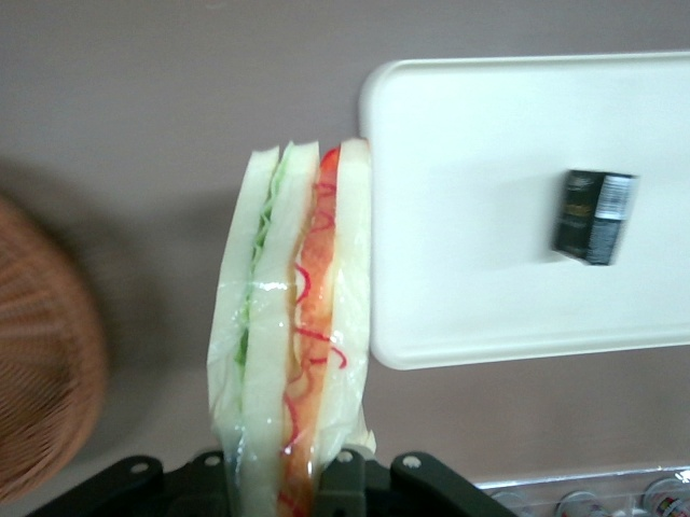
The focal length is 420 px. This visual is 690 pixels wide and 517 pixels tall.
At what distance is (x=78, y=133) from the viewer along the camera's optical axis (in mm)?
324

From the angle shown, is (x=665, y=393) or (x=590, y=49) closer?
(x=590, y=49)

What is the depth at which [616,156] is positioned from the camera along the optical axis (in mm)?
359

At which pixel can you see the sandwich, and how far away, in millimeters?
(293,335), 118 millimeters

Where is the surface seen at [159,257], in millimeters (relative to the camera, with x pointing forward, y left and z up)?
(354, 161, 5)

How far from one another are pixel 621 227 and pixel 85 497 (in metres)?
0.358

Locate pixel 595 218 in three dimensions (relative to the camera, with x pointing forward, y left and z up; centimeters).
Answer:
(31.8, -19.0, 3.5)

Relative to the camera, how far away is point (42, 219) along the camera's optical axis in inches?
13.30

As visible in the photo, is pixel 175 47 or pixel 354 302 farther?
pixel 175 47

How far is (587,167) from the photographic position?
36.0 cm

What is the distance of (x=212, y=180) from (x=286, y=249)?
0.792 feet

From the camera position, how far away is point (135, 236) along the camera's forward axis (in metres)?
0.348

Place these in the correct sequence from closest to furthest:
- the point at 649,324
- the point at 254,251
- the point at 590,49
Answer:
the point at 254,251
the point at 590,49
the point at 649,324

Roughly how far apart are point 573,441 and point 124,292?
467mm

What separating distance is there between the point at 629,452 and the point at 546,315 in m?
0.200

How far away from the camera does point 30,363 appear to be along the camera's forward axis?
358 mm

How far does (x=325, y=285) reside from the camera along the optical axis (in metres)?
0.123

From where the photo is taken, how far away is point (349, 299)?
0.409 feet
